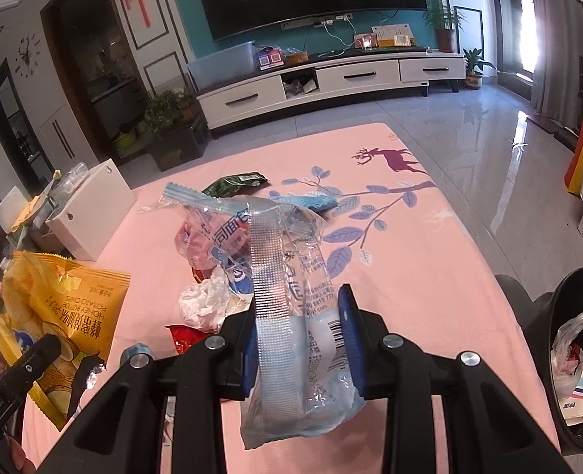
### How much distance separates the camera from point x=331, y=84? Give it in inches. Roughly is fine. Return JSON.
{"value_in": 61}

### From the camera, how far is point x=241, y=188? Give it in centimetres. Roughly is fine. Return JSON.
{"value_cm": 40}

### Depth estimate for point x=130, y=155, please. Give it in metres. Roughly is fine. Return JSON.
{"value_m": 2.27}

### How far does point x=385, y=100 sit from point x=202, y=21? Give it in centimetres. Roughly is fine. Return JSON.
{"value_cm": 151}

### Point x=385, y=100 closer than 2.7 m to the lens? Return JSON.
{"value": true}

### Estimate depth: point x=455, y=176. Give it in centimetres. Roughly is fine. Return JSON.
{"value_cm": 90}

